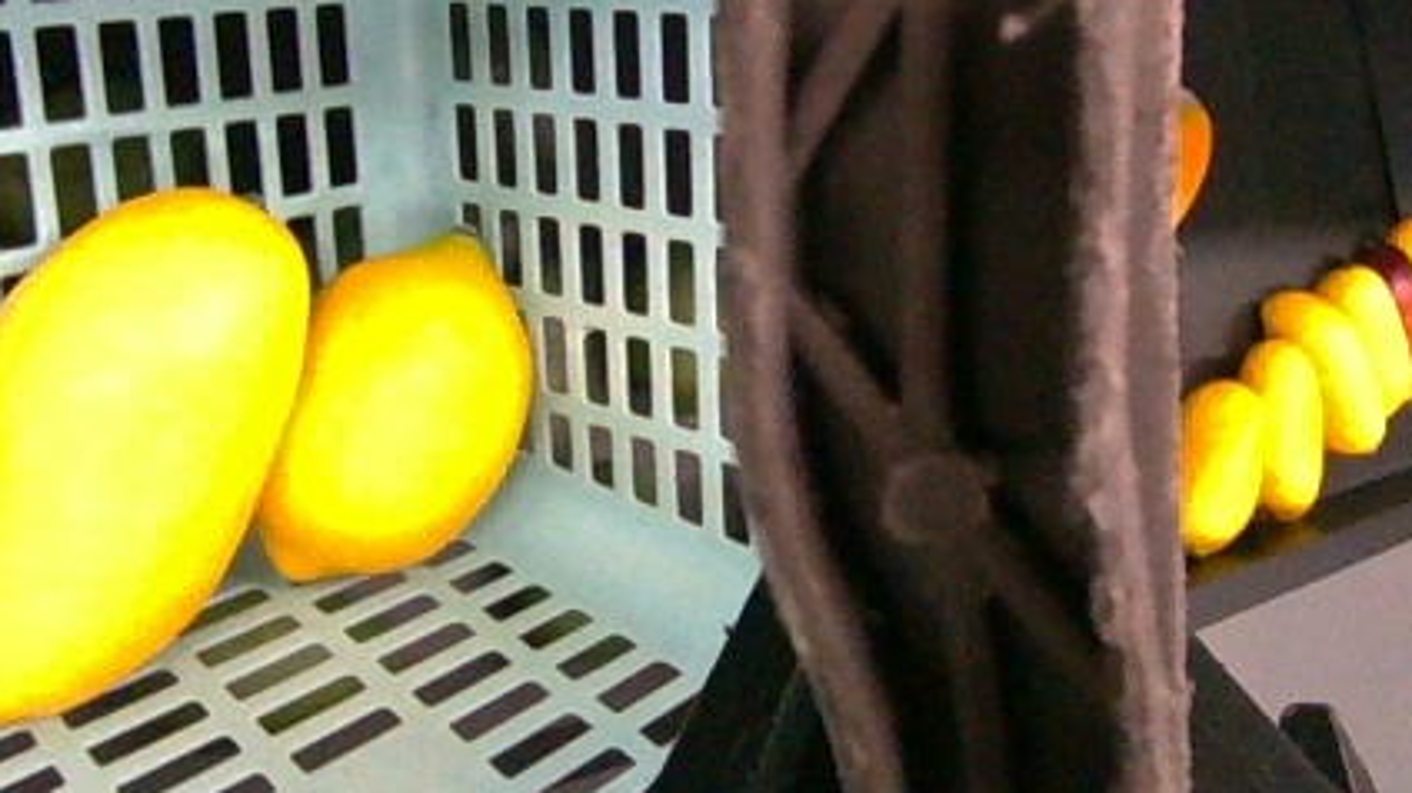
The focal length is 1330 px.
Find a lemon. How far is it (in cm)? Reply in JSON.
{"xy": [401, 401], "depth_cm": 31.1}
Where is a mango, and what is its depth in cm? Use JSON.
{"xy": [101, 451], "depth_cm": 26.1}
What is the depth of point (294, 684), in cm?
29.6
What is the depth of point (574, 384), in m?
0.342
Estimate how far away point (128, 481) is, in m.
0.264
